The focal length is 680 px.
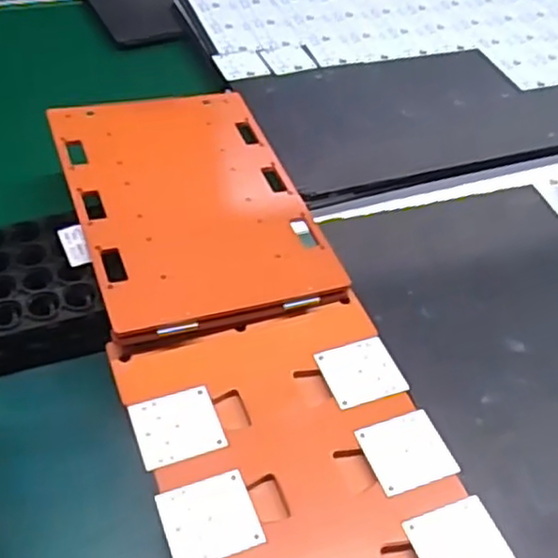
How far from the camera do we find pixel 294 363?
426 millimetres

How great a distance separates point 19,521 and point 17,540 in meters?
0.012

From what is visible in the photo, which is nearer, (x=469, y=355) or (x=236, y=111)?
(x=469, y=355)

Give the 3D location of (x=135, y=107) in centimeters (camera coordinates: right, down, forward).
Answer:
(-11.5, -13.7, 55.8)

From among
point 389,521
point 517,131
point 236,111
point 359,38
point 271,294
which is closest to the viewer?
point 389,521

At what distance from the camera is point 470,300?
0.520m

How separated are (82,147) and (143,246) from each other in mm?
111

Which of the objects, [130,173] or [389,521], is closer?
[389,521]

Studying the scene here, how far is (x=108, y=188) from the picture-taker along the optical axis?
1.612 ft

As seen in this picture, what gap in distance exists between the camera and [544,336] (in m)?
0.492

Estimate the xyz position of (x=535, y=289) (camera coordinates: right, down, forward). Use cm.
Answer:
(20.0, 0.8, 52.9)

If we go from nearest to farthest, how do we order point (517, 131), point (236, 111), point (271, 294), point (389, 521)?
1. point (389, 521)
2. point (271, 294)
3. point (236, 111)
4. point (517, 131)

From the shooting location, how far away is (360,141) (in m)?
0.640

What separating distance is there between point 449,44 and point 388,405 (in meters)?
0.497

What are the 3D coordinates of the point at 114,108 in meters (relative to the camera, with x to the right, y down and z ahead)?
(-0.130, -0.135, 0.552)

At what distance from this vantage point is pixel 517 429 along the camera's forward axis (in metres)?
0.441

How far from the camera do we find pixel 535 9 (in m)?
0.828

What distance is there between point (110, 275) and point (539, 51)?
0.572 meters

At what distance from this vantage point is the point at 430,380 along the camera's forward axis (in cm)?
46.4

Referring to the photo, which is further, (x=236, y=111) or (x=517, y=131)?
(x=517, y=131)

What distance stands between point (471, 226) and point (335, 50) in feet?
0.868

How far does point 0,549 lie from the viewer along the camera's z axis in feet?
1.221

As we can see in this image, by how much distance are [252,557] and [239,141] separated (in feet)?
1.061
